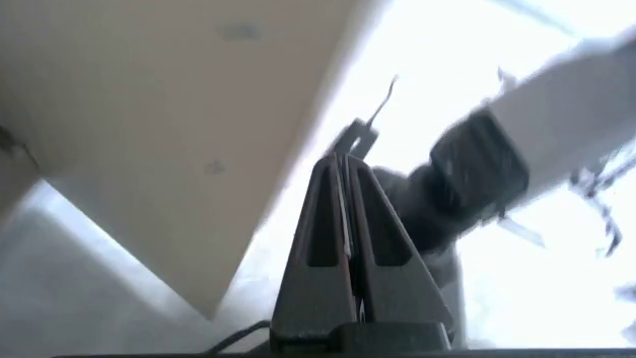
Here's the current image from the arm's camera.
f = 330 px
excess range of the spot at pixel (134,267) relative to the spot at pixel (54,332) - 0.096 metres.
straight-line distance the spot at pixel (27,327) to the spot at pixel (54,332) - 0.041 metres.
the spot at pixel (72,287) depth value - 0.602 metres.
distance from camera to the spot at pixel (27,327) - 0.555 metres.
